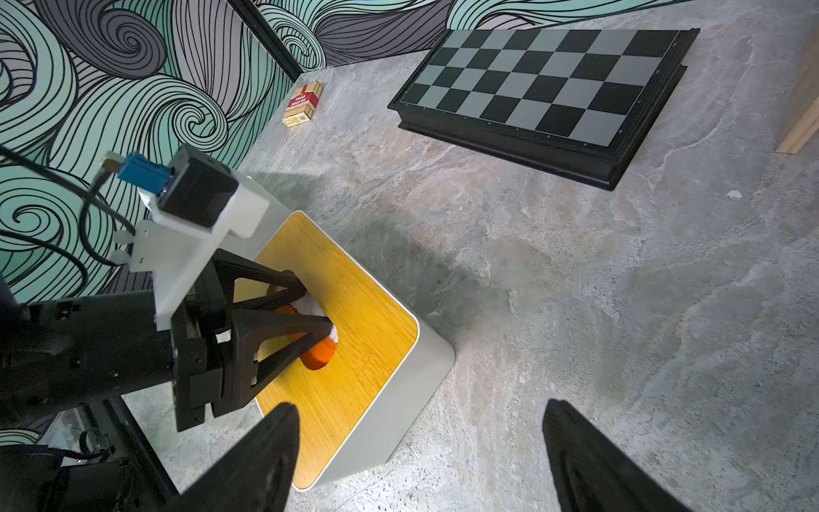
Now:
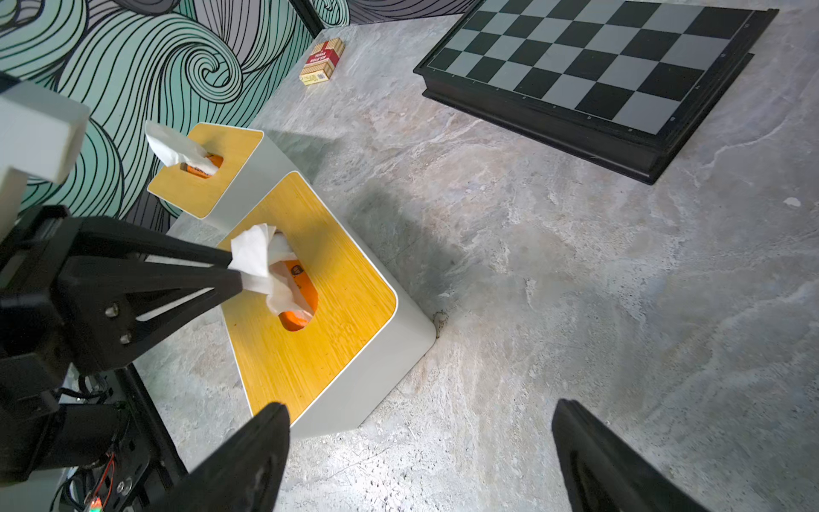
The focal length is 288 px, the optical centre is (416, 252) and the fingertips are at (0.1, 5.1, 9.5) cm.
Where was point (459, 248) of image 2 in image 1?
[444, 267]
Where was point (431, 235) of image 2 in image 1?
[416, 258]
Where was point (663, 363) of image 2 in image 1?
[639, 355]
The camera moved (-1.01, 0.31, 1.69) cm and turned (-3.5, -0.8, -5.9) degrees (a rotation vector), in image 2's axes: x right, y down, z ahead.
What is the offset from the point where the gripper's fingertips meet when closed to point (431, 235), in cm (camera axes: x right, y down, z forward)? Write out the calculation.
Same point in image 1: (416, 258)
Lens distortion: small, but non-square pixels can throw off triangulation
Depth ≈ 31.4 cm
Right of the camera ≈ 1.6 cm
Down from the camera ≈ -1.7 cm
From the fingertips = (right, down, depth) - fingertips = (1.6, -1.7, 31.4) - (0.1, 5.1, 9.5) = (1.5, -6.8, 21.9) cm
If I closed now, would that point be between the fingertips? no
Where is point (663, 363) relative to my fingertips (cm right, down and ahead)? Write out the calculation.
Same point in image 1: (639, 355)
Lens distortion: small
Corrected for the turn = (639, 355) rotated by (3.5, 0.8, 5.9) degrees = (630, 359)
Shift in x = 630 - 663 = -33 px
Pixels from centre = 630 - 416 = 214 px
Depth = (focal length * move right - pixels from centre * move ahead) / shift = (288 * (-1.01) - 214 * 1.69) / (-33) = (-290.88 - 361.66) / (-33) = -652.54 / (-33) = 19.8 cm
Right of the camera ≈ 17.0 cm
Down from the camera ≈ 7.2 cm
From the fingertips = (right, down, depth) - fingertips = (17.0, 7.2, 19.8) - (0.1, 5.1, 9.5) = (16.9, 2.1, 10.3) cm
If I closed now, would that point be between the fingertips? no
